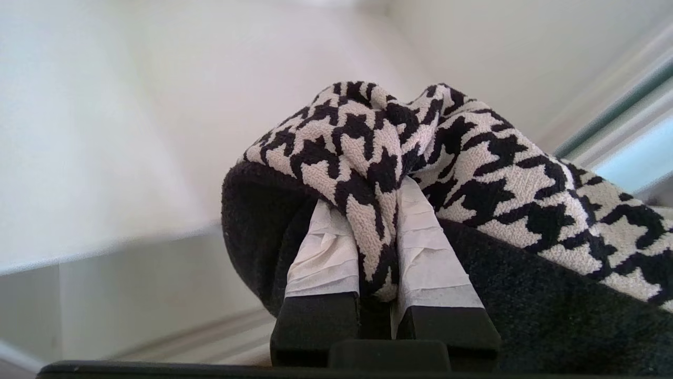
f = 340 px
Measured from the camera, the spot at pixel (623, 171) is 46.1 centimeters away.
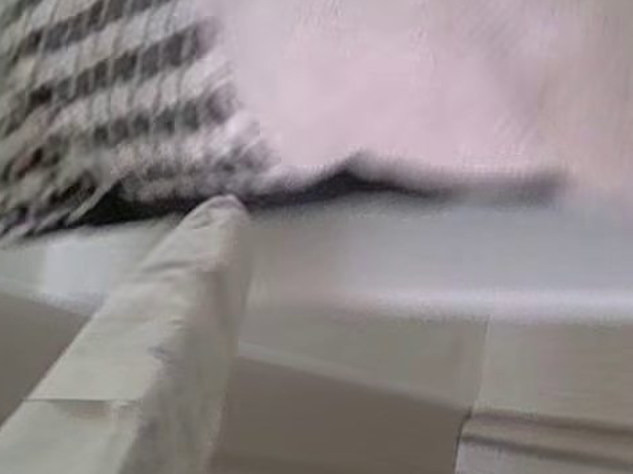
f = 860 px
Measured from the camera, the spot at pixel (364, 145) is 23.9 centimeters away.
